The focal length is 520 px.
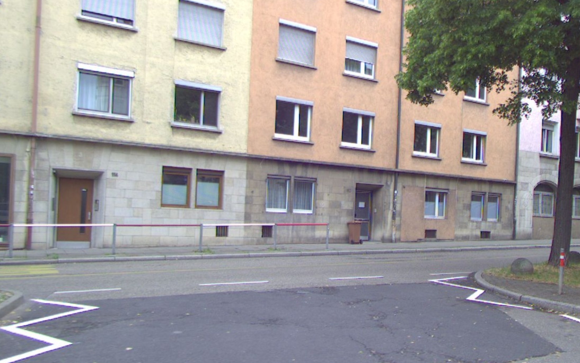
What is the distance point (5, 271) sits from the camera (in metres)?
11.4

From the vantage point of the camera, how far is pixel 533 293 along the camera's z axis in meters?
9.08

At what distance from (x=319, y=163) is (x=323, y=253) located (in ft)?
16.9

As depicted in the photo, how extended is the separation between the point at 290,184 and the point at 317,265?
24.5 ft

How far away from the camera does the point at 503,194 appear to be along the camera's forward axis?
87.0ft

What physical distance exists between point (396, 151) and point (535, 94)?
42.5 ft

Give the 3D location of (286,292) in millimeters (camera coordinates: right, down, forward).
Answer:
(-58, 1819, 8854)

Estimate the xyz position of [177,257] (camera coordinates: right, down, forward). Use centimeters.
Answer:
(-322, 210, 1507)

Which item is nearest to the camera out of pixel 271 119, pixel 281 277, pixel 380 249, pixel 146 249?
pixel 281 277

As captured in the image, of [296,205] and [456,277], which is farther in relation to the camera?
[296,205]

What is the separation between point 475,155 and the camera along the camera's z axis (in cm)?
2888

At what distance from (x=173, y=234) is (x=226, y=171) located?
9.60ft

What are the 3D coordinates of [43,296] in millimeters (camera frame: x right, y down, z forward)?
(-3826, 1736, 8268)

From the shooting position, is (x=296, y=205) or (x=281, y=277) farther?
(x=296, y=205)

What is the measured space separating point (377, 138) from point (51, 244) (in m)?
13.3

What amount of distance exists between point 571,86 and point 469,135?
45.1 feet

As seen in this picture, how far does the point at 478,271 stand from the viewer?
12.0 m

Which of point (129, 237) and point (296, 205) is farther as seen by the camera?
point (296, 205)

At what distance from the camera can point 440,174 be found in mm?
24476

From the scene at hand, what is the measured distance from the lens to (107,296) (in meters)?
8.13

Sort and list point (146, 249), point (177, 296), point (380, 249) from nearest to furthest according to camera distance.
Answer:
1. point (177, 296)
2. point (146, 249)
3. point (380, 249)

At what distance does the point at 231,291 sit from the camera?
8.86 m

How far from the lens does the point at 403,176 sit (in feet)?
76.3
